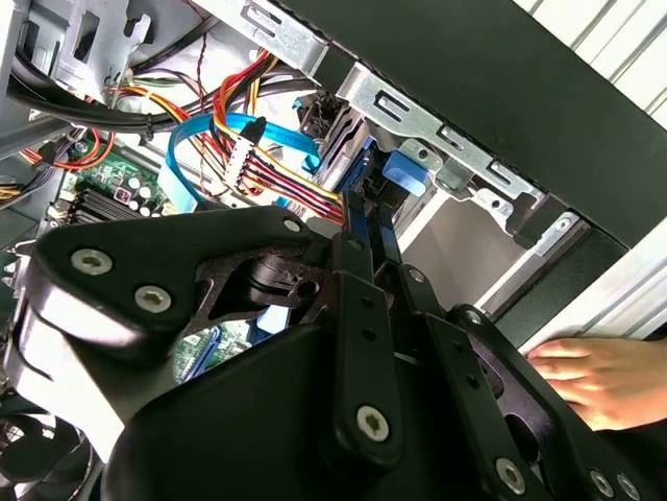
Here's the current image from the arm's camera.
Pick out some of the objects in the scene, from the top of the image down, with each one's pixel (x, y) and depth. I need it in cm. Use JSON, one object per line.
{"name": "black cable", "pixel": [210, 23], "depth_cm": 26.3}
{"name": "black cable", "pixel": [280, 69], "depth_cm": 21.9}
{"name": "black cable", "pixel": [27, 86], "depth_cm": 18.7}
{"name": "green circuit board", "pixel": [116, 176], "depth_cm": 30.5}
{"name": "blue flat cable", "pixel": [178, 189], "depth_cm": 12.9}
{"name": "black heat sink", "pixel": [91, 205], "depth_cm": 31.1}
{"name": "green circuit board", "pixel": [233, 334], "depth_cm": 37.9}
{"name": "blue flat cable", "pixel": [202, 362], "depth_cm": 39.2}
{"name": "black computer fan", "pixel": [43, 457], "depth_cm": 31.9}

